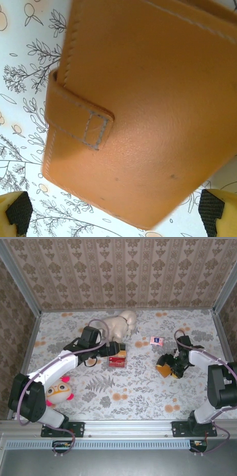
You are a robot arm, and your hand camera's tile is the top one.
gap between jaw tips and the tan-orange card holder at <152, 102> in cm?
5.0 centimetres, roughly.
